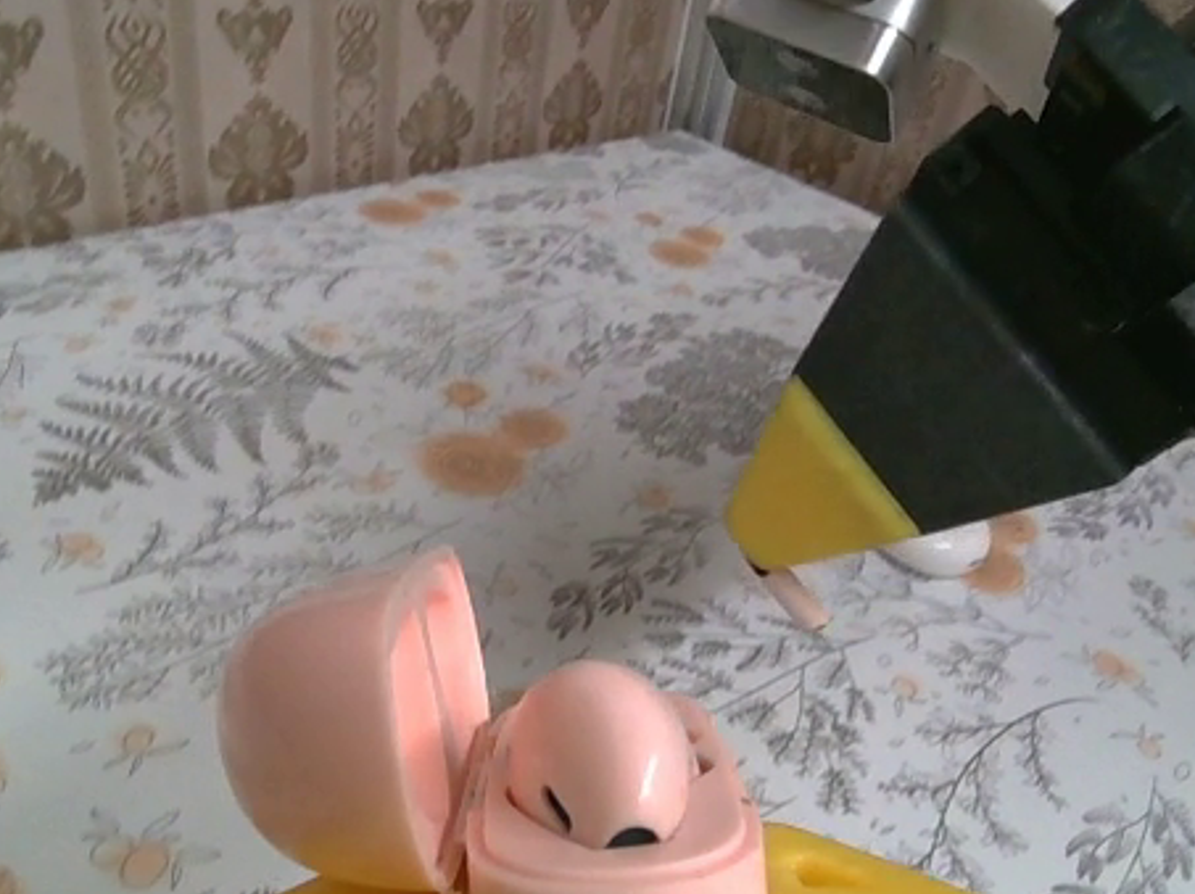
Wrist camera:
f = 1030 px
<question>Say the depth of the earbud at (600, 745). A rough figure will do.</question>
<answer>7 centimeters</answer>
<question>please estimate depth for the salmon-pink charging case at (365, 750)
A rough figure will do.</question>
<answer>6 centimeters</answer>
